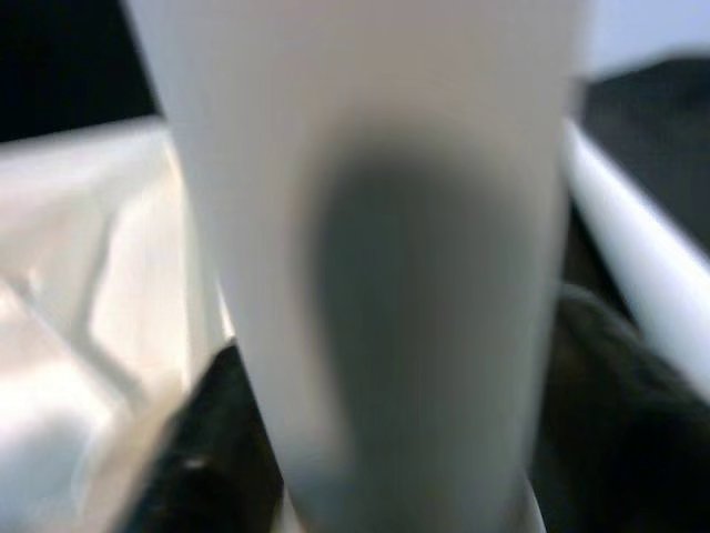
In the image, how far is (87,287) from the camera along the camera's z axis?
0.240m

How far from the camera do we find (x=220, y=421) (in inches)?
2.29

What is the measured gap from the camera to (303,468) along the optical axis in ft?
0.204

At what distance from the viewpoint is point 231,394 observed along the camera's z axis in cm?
6.0

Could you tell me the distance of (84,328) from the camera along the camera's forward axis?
20.6 centimetres

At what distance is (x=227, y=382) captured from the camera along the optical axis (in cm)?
6.0
